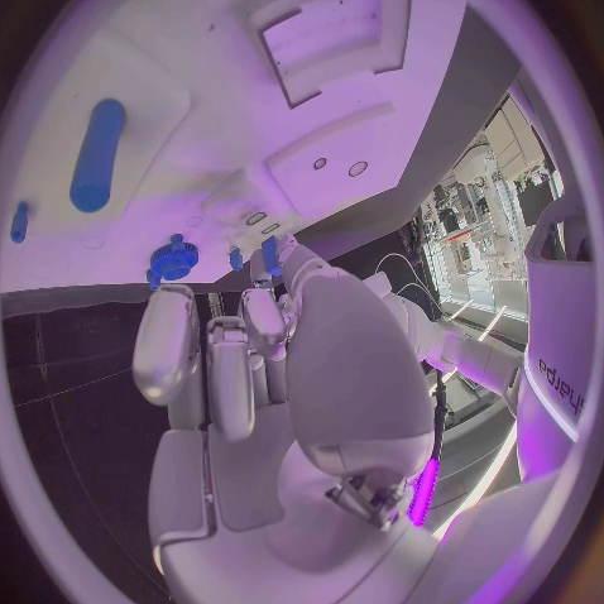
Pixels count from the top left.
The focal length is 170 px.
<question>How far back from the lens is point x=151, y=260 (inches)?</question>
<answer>5.8</answer>
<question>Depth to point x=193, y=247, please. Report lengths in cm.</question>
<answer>17.0</answer>
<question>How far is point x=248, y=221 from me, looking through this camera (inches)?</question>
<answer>6.7</answer>
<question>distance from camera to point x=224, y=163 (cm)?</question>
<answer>9.9</answer>
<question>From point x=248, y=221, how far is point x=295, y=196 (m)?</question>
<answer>0.055</answer>
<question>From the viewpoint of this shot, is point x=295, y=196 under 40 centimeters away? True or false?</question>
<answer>True</answer>
